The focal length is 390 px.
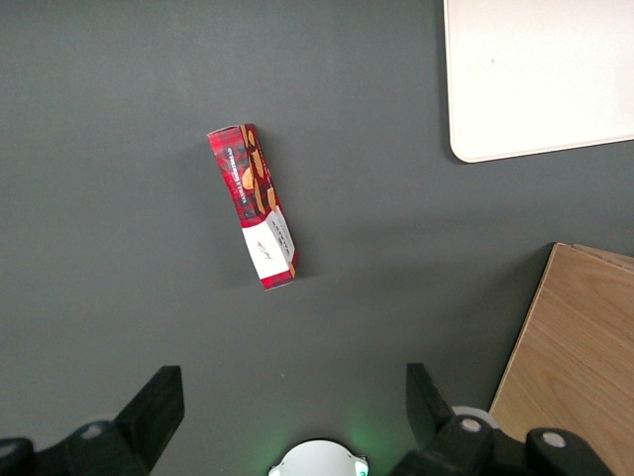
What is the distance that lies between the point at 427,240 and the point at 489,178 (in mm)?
130

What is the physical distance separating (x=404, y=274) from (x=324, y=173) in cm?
20.7

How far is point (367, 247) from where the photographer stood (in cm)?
60.3

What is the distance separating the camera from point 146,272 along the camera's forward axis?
0.60 meters

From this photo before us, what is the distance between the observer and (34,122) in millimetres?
533

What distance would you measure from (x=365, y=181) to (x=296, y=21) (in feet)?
0.77

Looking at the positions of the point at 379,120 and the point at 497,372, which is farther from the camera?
the point at 497,372

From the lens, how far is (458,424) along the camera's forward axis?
103mm

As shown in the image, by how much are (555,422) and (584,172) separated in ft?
1.21

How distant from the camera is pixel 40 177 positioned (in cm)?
55.4

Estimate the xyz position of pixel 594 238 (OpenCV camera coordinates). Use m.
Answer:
(0.439, -0.008, 0.609)

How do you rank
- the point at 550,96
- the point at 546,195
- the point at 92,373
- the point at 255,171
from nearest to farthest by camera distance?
the point at 255,171 < the point at 550,96 < the point at 546,195 < the point at 92,373

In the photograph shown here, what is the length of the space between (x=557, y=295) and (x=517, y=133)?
0.809ft

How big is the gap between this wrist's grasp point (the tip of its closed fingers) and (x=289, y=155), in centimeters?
43.6

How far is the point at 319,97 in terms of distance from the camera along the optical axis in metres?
0.54

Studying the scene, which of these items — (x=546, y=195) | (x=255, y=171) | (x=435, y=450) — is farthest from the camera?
(x=546, y=195)

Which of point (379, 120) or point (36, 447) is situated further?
point (36, 447)

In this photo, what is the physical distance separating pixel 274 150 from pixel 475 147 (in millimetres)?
291

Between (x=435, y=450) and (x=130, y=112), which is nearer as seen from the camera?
(x=435, y=450)

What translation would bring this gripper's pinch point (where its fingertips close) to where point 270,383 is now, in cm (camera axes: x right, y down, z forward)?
(-7.3, 19.3, 50.8)

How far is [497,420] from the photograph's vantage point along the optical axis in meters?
0.66

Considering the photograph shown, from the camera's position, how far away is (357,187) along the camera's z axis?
57.6 centimetres

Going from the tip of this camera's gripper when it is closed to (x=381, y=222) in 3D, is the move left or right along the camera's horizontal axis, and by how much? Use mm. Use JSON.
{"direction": "right", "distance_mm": 108}

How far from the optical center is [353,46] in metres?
0.52

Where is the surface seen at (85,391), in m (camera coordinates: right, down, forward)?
(-0.407, 0.257, 0.663)

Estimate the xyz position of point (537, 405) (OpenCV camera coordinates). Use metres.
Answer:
(0.327, 0.243, 0.573)

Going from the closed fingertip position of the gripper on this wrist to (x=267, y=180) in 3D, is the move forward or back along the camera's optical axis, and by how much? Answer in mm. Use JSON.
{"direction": "forward", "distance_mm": 387}
